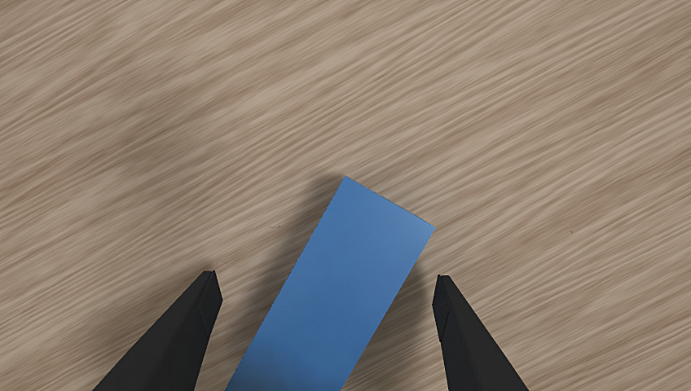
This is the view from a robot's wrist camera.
How far is point [314, 87] away from the block at [334, 294]?
[A] 0.09 m [B] 0.06 m
Answer: A
Would you say the block at [334, 294] sits under 0.08 m away from the camera?
[A] Yes [B] No
Answer: B
Give me the depth of point [300, 92].
[A] 0.16 m [B] 0.53 m [C] 0.29 m
Answer: A
I'd like the distance from the camera to point [141, 236].
[A] 0.10 m [B] 0.27 m [C] 0.17 m
Answer: C
distance from camera to point [37, 24]?
[A] 0.72 m [B] 0.43 m [C] 0.16 m [D] 0.26 m
Answer: C
From the camera, how far is point [314, 87]?
[A] 0.29 m [B] 0.09 m [C] 0.05 m [D] 0.16 m
Answer: D
